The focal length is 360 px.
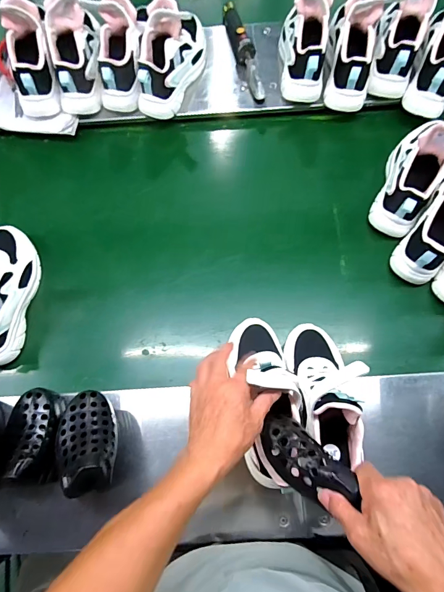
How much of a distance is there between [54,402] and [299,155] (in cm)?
66.1

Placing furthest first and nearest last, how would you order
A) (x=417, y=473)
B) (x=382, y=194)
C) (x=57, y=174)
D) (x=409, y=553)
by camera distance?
(x=57, y=174) > (x=382, y=194) > (x=417, y=473) > (x=409, y=553)

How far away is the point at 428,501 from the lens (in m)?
0.32

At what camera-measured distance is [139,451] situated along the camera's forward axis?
55.1 centimetres

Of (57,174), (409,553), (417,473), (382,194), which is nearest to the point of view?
(409,553)

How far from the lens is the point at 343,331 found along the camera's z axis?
2.153ft

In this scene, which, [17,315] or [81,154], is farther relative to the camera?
[81,154]

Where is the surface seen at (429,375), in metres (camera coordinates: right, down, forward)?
(0.344, 0.133, 0.584)

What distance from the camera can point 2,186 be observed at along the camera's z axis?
0.76 meters

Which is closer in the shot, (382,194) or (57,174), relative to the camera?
(382,194)

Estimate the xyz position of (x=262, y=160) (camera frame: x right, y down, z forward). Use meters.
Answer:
(0.082, -0.273, 0.760)

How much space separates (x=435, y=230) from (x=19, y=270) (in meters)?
0.79

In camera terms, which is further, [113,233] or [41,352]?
[113,233]

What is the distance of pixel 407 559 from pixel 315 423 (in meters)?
0.19

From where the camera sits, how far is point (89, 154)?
2.615ft

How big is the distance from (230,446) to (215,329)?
0.30 metres

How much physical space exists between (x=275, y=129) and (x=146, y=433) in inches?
25.78

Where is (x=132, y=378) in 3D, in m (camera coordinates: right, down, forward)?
(-0.160, 0.150, 0.622)

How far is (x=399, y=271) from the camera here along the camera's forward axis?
664 millimetres

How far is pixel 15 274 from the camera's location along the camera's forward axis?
24.85 inches

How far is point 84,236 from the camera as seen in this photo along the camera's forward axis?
72.2 centimetres

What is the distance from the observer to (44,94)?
2.407 feet

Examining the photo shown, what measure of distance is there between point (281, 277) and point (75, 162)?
1.659ft
